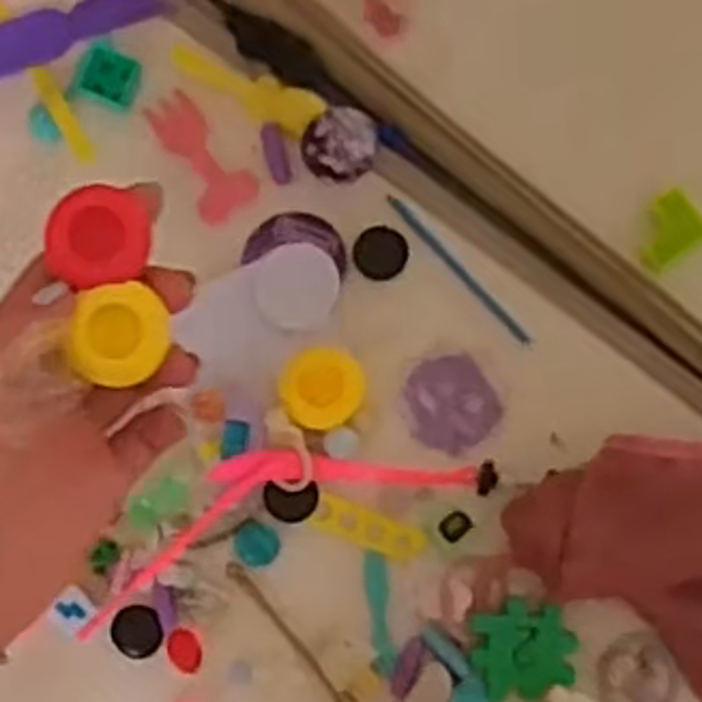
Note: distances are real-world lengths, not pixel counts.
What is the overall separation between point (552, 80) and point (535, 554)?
0.190 m

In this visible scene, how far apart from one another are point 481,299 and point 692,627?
14.8cm

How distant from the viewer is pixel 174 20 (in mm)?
520

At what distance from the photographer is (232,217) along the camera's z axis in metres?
0.507

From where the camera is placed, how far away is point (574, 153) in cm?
52.8

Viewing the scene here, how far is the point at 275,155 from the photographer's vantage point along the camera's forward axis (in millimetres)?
508

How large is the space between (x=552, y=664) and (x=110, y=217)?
0.802 feet

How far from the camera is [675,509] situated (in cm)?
47.2

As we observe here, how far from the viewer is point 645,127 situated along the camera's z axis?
1.731ft

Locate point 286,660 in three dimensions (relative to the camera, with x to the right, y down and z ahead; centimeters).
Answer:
(-2.5, 12.2, 48.3)

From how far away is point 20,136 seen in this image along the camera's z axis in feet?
1.669

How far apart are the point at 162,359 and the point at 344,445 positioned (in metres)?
0.131

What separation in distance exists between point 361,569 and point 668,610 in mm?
115

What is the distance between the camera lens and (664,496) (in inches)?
18.54

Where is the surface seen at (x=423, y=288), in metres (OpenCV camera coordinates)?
(0.028, -0.024, 0.502)

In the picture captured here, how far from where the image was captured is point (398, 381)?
50.0cm

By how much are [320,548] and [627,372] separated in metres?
0.136

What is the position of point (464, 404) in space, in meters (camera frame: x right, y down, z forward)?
(0.044, 0.022, 0.498)
